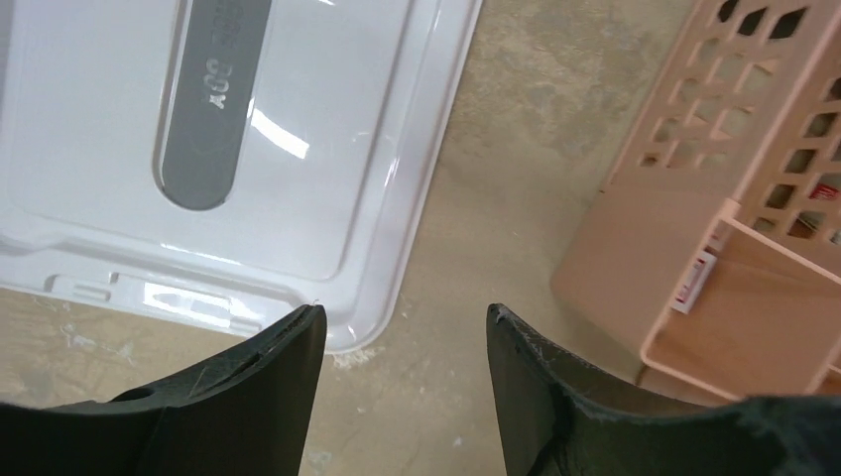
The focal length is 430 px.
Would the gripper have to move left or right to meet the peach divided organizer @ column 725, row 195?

right

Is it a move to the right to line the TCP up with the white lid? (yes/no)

no

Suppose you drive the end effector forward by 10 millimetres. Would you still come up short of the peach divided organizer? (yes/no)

yes

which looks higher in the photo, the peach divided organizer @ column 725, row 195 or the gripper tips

the peach divided organizer @ column 725, row 195

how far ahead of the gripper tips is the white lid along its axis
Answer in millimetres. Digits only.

63

